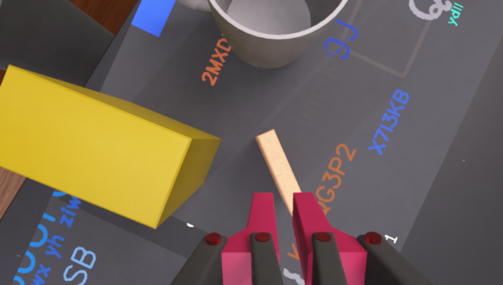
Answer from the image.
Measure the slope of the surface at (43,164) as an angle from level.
about 0°
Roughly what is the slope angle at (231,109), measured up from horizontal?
about 0°
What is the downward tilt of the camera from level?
about 89°
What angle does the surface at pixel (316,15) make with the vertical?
about 6°
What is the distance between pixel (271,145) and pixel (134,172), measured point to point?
about 70 millimetres
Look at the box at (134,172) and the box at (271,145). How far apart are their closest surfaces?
about 25 millimetres
